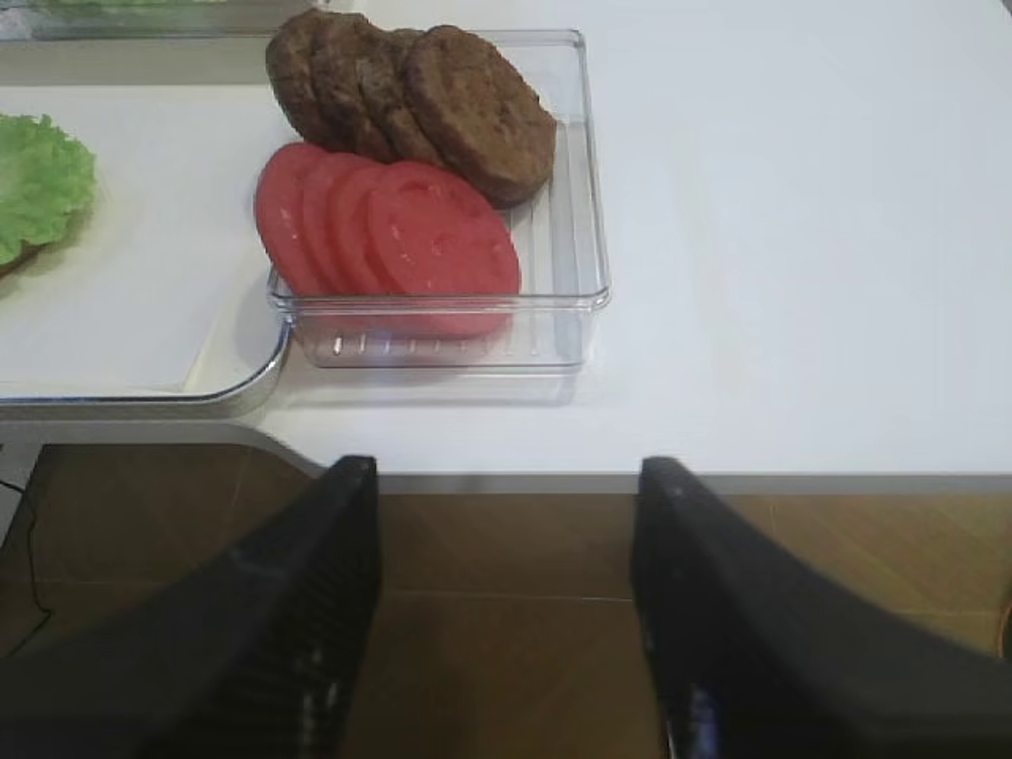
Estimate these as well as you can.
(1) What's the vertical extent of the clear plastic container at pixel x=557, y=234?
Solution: 49 mm
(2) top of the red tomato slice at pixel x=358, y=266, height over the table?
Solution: 55 mm
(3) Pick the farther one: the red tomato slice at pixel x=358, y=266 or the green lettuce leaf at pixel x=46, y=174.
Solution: the green lettuce leaf
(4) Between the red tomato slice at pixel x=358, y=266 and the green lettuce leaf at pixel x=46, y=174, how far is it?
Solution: 188 mm
